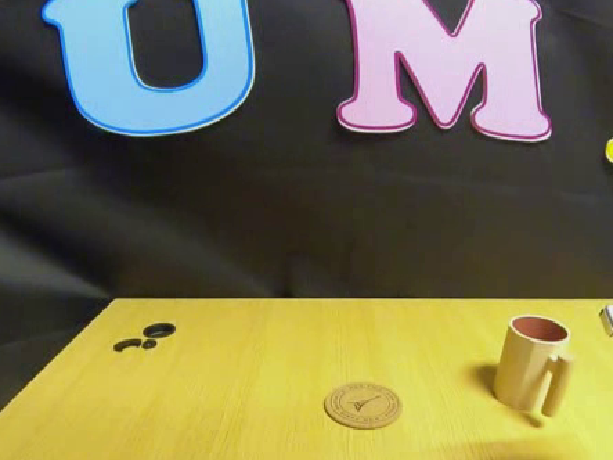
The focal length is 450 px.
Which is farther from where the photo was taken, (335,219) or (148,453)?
(335,219)

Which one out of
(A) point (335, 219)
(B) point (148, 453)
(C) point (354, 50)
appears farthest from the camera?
(A) point (335, 219)

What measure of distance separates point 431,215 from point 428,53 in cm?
29.4

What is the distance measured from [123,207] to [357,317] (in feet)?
1.436

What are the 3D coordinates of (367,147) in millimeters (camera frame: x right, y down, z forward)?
(96, -145, 670)

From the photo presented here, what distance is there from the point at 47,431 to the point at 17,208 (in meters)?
0.462

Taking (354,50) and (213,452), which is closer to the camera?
(213,452)

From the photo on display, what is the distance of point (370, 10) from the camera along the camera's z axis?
0.605m

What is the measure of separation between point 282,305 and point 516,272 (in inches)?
16.87

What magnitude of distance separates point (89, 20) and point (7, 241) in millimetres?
463

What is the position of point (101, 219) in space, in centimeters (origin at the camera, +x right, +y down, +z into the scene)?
(-33.9, -3.0, 68.9)

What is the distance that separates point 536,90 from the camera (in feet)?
2.080

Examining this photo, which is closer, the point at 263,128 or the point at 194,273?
the point at 263,128

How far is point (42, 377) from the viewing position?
1.580 feet

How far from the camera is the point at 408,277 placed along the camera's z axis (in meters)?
0.749

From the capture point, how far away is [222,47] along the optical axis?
2.002ft

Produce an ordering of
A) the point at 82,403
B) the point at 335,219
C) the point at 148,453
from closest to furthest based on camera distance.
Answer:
the point at 148,453, the point at 82,403, the point at 335,219

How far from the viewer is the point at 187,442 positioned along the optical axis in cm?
38.4

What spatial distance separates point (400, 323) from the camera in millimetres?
680

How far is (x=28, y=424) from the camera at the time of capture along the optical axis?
0.376 meters

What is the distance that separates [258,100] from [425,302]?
476mm

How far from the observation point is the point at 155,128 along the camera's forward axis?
628mm

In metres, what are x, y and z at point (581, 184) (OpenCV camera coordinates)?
(0.495, -0.117, 0.684)
